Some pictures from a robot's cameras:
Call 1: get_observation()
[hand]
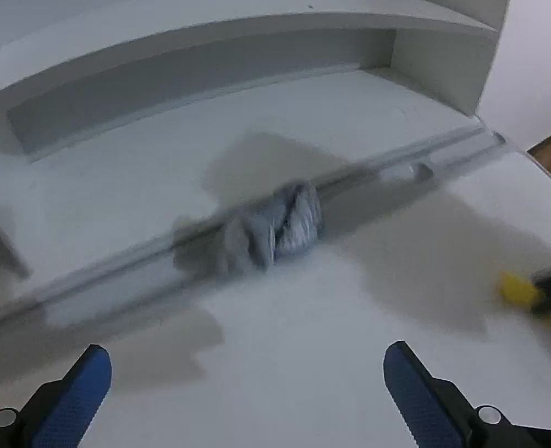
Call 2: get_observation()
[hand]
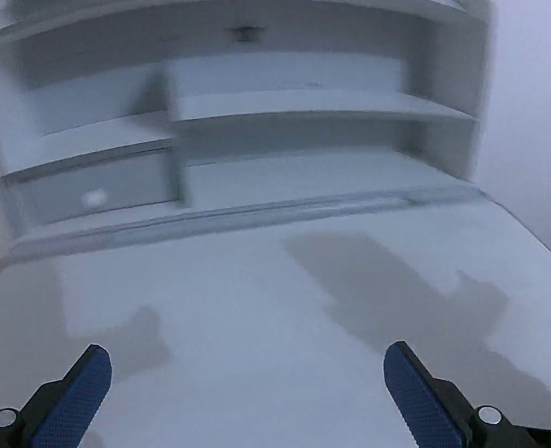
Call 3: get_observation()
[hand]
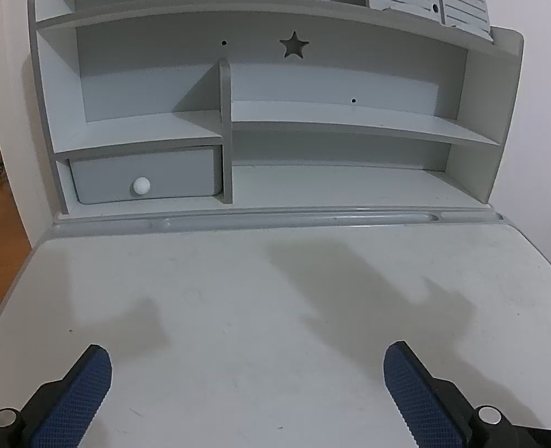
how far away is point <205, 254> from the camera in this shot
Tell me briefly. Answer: 0.377m, roughly.
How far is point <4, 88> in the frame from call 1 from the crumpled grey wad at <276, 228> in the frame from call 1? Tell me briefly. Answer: Roughly 0.151m.
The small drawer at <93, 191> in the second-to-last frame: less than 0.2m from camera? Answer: no
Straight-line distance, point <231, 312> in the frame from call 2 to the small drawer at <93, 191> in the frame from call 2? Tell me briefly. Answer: Straight line: 0.253m.
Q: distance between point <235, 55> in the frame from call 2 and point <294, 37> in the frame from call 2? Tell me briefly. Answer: 0.098m or so.
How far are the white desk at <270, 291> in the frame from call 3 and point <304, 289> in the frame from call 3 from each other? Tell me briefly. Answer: ~0.035m
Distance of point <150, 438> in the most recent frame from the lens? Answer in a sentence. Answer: Its depth is about 0.190m.
